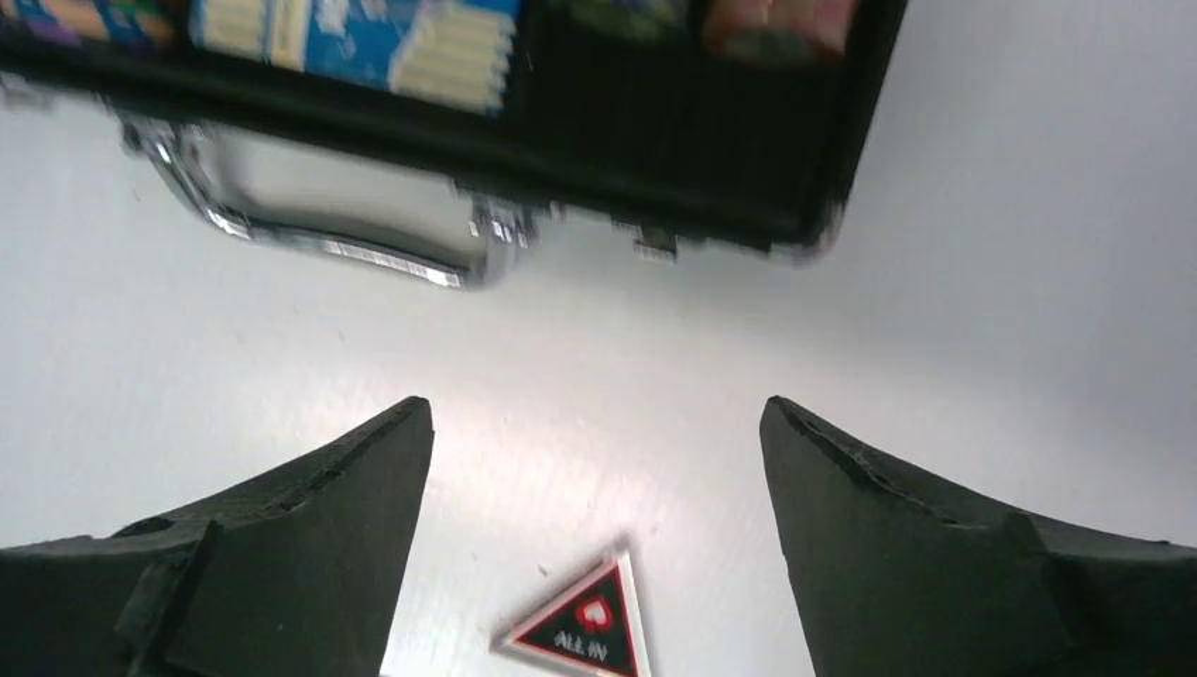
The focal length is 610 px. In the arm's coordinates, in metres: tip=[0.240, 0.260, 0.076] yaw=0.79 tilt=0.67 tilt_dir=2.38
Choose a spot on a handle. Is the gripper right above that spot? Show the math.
Handle: pixel (164, 141)
Going straight down, the gripper lands at: (601, 341)
Error right in the image ~ -0.128 m
Error up in the image ~ 0.067 m
Image right, in the arm's axes = (cos(yaw), sin(yaw)) = (cos(0.79), sin(0.79)) = (0.704, 0.710)
Image up, in the arm's axes = (-sin(yaw), cos(yaw)) = (-0.710, 0.704)
Move = error right * image right + error up * image up = -0.128 * (0.704, 0.710) + 0.067 * (-0.710, 0.704) = (-0.138, -0.044) m
Goal = tip + move = (0.240, 0.260) + (-0.138, -0.044) = (0.102, 0.216) m
Distance to move = sqrt((-0.138)**2 + (-0.044)**2) = 0.145 m
Lined up (within 0.02 m)? 0.145 >= 0.02, so no
